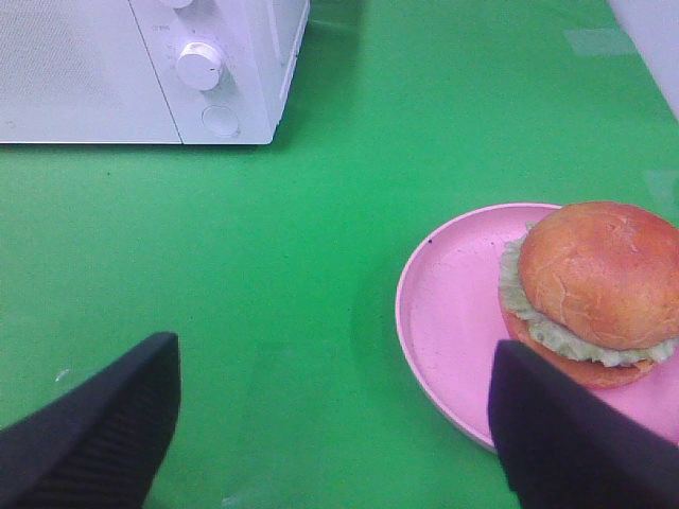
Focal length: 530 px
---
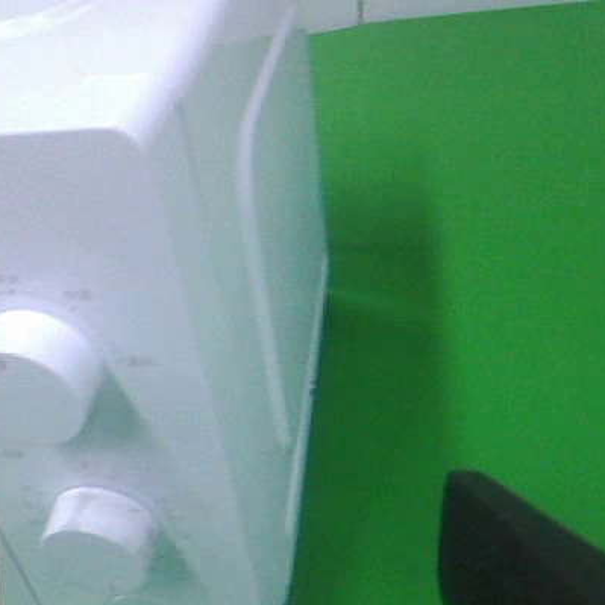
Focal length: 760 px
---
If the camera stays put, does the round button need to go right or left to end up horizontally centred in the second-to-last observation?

Right

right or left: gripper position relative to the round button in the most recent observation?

Right

